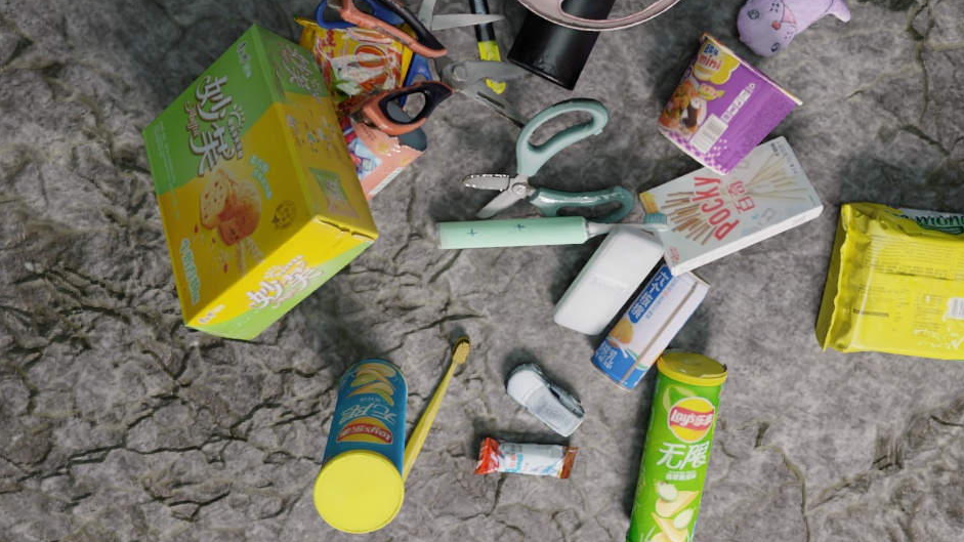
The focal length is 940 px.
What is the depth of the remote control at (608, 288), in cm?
91.2
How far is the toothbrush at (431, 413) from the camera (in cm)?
95.4
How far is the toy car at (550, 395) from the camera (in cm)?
95.7
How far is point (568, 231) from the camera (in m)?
0.886
